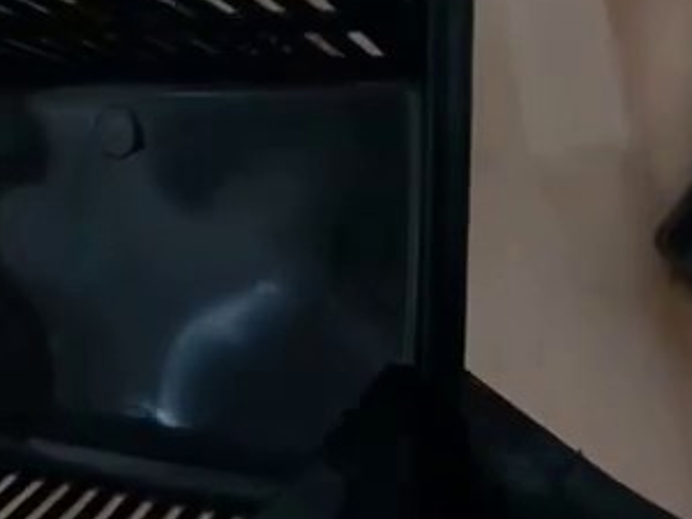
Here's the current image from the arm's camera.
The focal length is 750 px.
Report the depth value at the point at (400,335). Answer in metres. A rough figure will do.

Its depth is about 0.18 meters.

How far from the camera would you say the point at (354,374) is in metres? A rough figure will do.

Close to 0.18 meters.

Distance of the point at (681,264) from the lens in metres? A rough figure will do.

About 0.28 meters from the camera.

